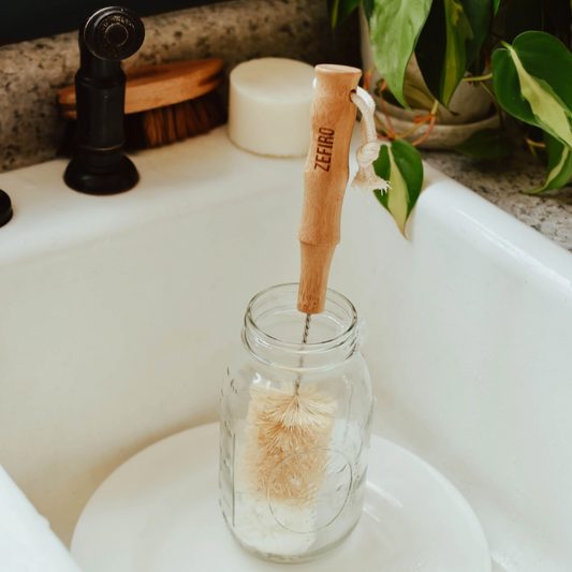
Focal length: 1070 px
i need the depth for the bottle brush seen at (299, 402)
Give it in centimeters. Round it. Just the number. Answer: 66
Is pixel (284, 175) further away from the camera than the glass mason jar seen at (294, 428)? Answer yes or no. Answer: Yes.
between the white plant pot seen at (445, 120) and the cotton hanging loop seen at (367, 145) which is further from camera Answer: white plant pot
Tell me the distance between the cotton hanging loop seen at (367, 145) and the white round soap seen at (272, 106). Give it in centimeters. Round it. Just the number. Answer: 24
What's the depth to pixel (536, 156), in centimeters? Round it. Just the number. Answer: 86
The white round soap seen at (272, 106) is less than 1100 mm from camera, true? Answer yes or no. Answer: Yes.
